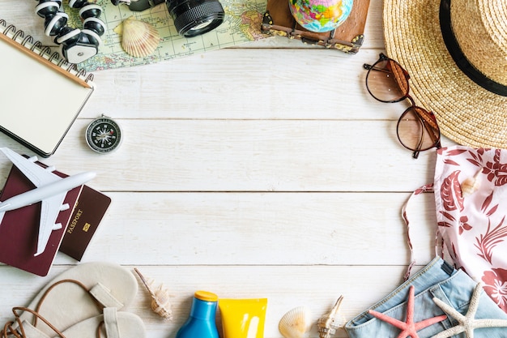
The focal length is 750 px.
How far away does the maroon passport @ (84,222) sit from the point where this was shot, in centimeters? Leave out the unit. 93.9
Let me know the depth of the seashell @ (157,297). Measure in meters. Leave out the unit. 0.937
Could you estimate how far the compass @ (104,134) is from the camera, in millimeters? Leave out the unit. 947
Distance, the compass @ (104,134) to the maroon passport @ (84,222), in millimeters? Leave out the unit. 112
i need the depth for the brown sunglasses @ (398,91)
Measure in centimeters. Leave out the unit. 95.8
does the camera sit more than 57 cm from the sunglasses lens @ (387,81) Yes
